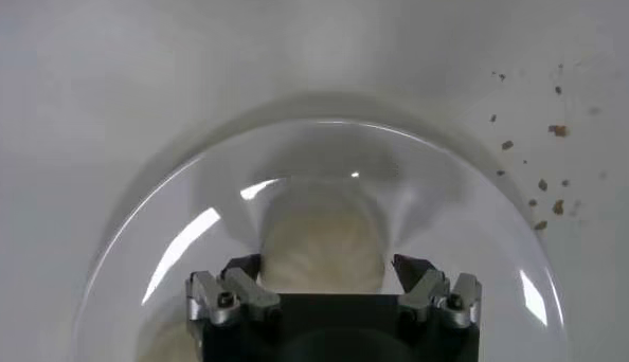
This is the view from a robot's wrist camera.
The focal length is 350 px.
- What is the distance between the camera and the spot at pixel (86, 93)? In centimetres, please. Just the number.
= 23.1
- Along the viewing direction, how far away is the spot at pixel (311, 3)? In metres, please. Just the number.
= 0.244
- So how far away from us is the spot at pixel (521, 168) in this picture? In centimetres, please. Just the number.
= 26.2
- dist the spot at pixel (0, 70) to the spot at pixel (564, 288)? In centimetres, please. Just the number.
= 42.6
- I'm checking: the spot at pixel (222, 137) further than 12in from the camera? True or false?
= False
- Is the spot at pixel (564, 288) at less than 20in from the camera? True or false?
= True
